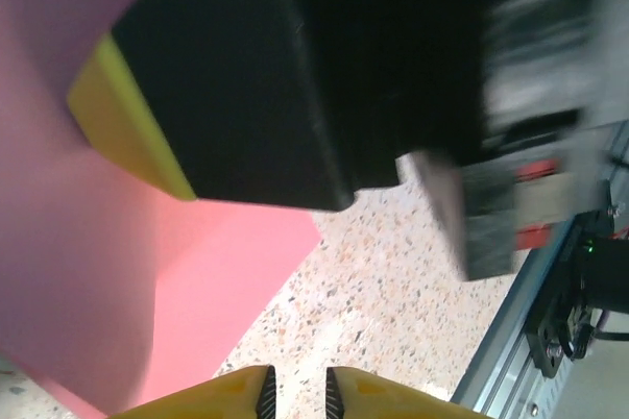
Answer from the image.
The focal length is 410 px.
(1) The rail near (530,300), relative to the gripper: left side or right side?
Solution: Right.
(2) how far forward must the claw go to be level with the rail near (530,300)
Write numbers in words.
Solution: Twenty centimetres.
